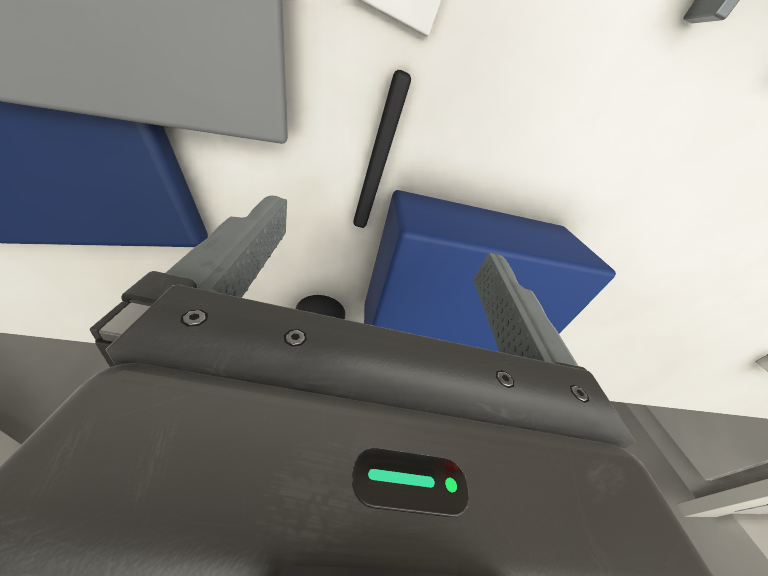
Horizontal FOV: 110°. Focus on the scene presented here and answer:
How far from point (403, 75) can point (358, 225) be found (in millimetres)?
144

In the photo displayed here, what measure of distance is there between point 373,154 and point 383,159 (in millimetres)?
11

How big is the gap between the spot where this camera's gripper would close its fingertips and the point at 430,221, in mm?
114

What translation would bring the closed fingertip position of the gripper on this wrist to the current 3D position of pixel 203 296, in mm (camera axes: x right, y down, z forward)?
(-43, 27, -89)

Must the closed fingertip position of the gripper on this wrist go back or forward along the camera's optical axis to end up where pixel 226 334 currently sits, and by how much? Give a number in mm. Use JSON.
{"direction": "back", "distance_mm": 95}

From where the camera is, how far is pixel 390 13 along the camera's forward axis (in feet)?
0.676

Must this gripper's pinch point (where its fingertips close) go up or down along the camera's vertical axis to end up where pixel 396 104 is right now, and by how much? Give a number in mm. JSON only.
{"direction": "up", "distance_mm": 136}

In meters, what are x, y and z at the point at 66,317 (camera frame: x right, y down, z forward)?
(-0.473, 0.044, 0.406)

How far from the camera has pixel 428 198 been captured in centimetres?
29.7

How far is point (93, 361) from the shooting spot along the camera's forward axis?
110.6 centimetres

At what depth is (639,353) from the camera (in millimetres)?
523

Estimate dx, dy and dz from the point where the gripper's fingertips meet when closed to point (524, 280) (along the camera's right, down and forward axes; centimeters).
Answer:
(13.3, 1.8, 11.1)

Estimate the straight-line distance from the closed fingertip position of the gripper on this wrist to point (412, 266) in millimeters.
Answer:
98

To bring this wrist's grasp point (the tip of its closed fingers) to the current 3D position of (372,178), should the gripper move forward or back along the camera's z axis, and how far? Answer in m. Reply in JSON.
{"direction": "forward", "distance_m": 0.129}

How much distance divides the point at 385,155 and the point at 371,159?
0.047 ft

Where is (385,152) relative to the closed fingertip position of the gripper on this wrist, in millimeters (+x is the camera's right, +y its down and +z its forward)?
(-1, -106, 114)

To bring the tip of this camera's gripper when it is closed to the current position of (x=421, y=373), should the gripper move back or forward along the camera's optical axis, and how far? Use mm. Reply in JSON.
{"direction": "back", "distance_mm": 90}

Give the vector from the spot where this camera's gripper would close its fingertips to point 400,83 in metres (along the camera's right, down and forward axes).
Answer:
(0.012, -0.148, 0.079)

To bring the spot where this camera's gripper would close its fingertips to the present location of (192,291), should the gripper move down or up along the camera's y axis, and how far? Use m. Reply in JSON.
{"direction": "down", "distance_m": 0.026}

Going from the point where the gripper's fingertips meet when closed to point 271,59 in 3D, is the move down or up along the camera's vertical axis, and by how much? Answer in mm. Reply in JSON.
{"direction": "up", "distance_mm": 146}
